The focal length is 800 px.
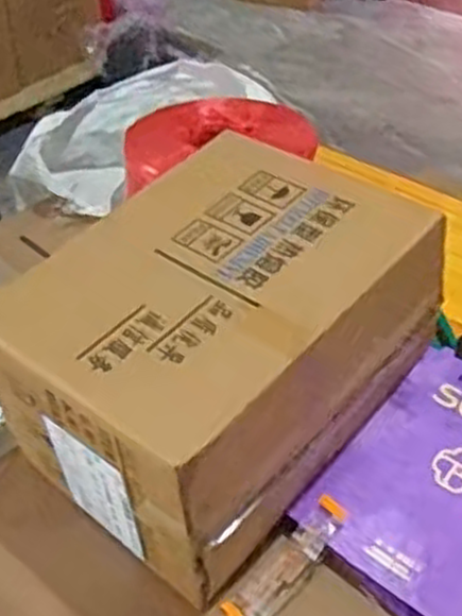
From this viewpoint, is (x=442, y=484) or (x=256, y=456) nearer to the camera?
(x=256, y=456)

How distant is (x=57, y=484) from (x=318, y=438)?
0.882 ft

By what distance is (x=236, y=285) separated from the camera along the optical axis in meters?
0.752

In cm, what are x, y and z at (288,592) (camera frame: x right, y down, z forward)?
(5.2, 26.8, 77.7)

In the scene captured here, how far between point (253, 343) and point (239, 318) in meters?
0.033

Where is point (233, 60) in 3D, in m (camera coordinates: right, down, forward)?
(0.002, -0.844, 2.713)

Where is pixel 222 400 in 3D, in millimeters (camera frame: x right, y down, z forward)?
(-9, 76, 667)

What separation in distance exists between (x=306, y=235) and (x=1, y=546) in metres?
0.444

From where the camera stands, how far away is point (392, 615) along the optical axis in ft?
2.476

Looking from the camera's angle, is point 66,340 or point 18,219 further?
point 18,219

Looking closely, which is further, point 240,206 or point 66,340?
point 240,206

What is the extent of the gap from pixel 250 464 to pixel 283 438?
4.7cm

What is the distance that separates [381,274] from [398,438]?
196 millimetres

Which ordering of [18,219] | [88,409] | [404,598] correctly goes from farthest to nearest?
1. [18,219]
2. [404,598]
3. [88,409]

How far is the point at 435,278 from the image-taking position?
2.792 ft

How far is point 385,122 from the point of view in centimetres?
264.8

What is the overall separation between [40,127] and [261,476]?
0.728m

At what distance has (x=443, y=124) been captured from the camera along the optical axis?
260.8cm

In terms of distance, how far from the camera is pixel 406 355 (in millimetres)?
869

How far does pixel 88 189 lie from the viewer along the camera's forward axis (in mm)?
1296

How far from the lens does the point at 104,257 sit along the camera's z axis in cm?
76.8

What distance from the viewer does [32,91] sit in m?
2.520

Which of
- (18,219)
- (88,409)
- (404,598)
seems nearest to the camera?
(88,409)
